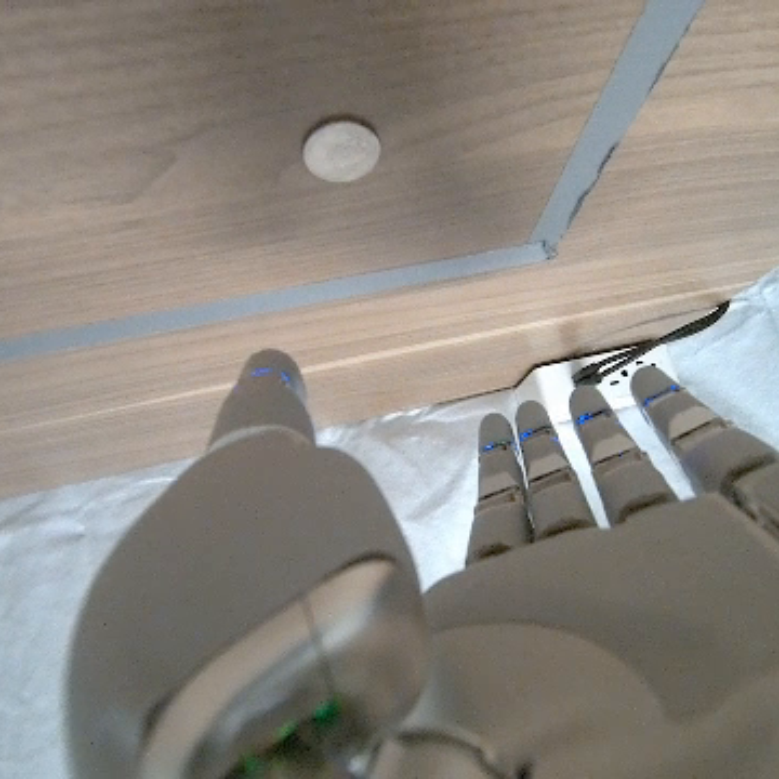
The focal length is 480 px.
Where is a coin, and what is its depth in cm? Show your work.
Pixel: (345, 148)
Edges: (304, 151), (379, 151)
Size in pixels = 379 - 304 = 75 px
Physical size ≈ 2.3 cm
Distance = focal length * physical size / size in pixels = 480 * 2.3 / 75 = 14.7 cm
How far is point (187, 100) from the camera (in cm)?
12.2
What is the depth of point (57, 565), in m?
0.430
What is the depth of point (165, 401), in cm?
31.1
